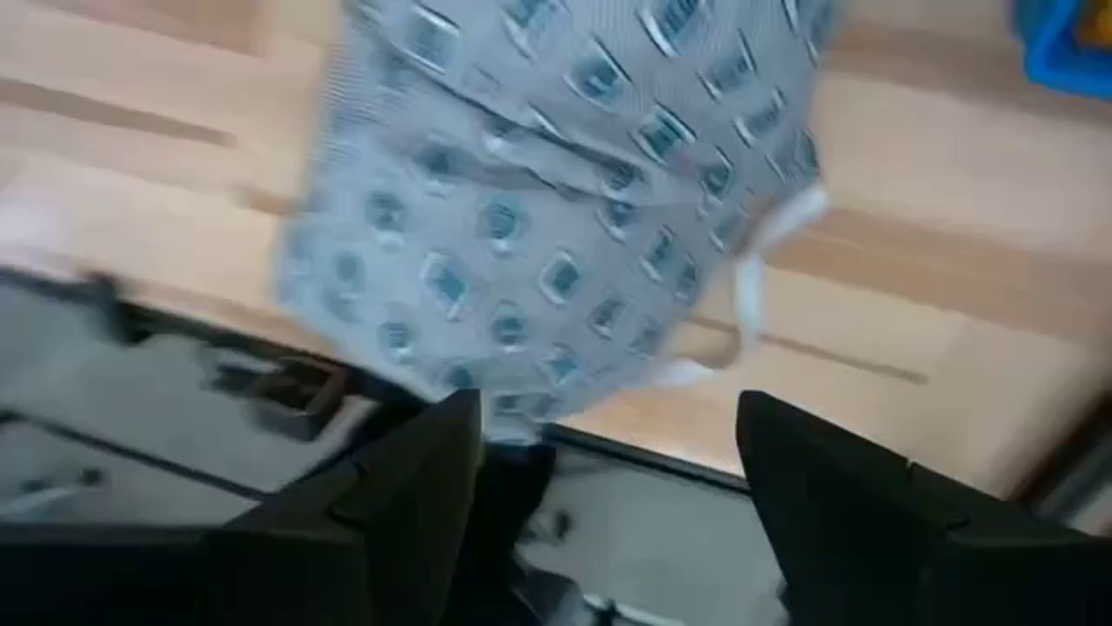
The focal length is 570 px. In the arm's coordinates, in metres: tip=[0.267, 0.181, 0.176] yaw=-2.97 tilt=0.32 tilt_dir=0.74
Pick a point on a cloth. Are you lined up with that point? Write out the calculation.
Cloth: at (556, 228)
Where the gripper would land: (670, 223)
Error right in the picture ≈ -0.034 m
Error up in the picture ≈ 0.003 m
Picture right, in the arm's axes = (cos(yaw), sin(yaw)) = (cos(-2.97), sin(-2.97)) = (-0.985, -0.171)
Picture up, in the arm's axes = (-sin(yaw), cos(yaw)) = (0.171, -0.985)
Move = error right * picture right + error up * picture up = -0.034 * (-0.985, -0.171) + 0.003 * (0.171, -0.985) = (0.034, 0.003) m
New position = tip + move = (0.267, 0.181) + (0.034, 0.003) = (0.301, 0.184) m
Length of the move = sqrt(0.034^2 + 0.003^2) = 0.034 m
Lined up (within 0.02 m)? 0.034 >= 0.02, so no
